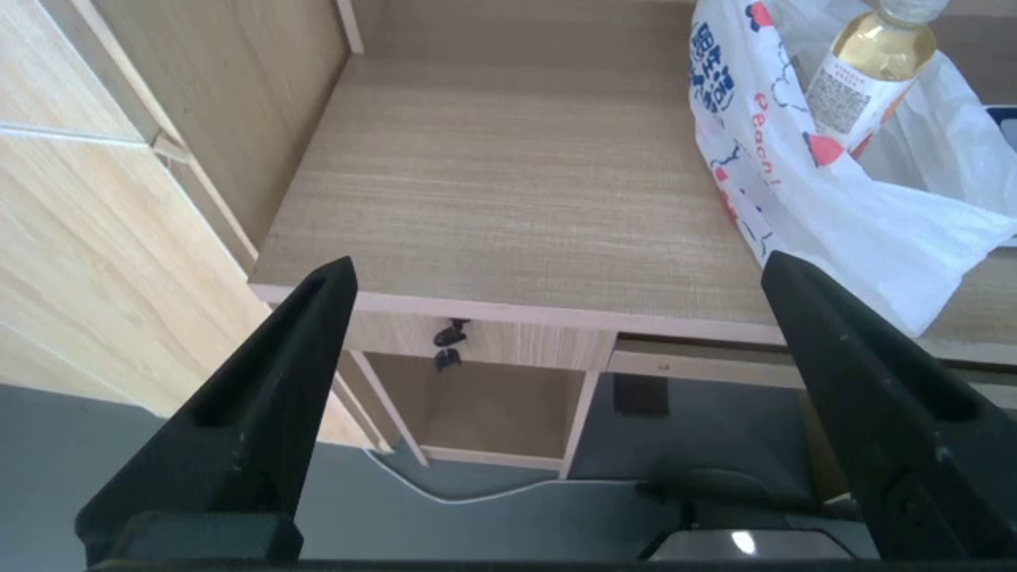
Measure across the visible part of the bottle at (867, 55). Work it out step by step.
Physical size ≈ 6.1 cm
Edge pixels: (839, 36), (910, 85)
Apparent size = √((910 − 839)² + (85 − 36)²) = 86 px
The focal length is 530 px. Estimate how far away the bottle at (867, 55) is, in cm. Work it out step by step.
Distance = focal length × physical size / apparent size = 530 × 6.1 / 86 = 37.6 cm
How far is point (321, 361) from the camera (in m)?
0.111
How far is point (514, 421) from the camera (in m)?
0.942
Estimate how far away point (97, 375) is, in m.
0.818
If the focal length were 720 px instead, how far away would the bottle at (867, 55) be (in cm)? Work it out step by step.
Distance = focal length × physical size / apparent size = 720 × 6.1 / 86 = 51.1 cm
